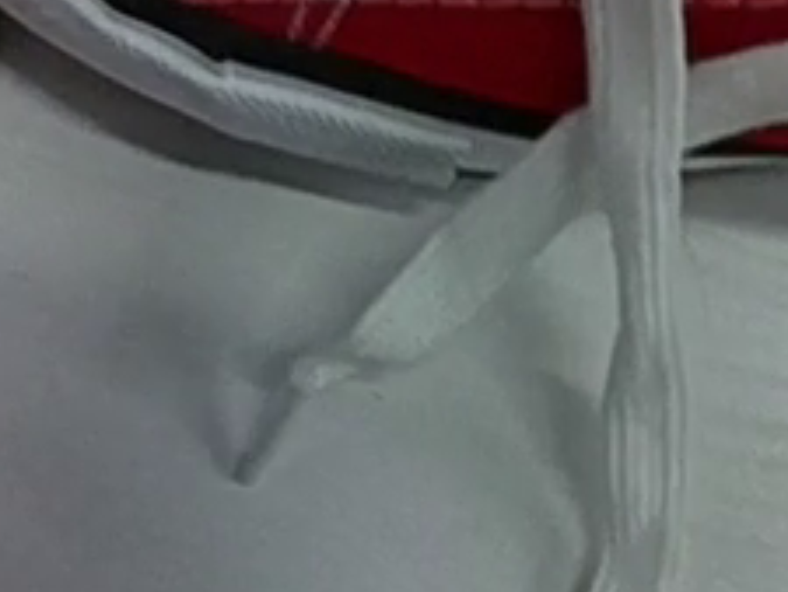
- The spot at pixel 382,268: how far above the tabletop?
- It's 0.0 inches up.
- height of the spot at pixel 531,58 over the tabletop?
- It's 1.5 inches up.
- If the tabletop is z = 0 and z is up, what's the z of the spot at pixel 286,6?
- It's 1.6 inches up.
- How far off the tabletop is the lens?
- The camera is at 5.6 inches.
